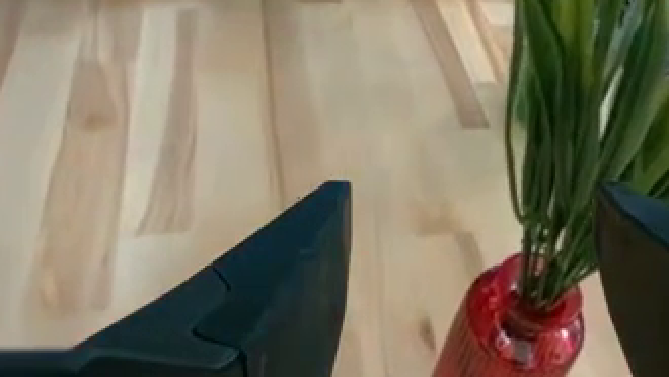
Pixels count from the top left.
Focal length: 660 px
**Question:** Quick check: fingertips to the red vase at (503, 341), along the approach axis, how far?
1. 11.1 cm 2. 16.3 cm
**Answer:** 1

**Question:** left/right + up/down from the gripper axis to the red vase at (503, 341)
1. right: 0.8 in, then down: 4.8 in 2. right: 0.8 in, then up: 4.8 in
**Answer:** 1

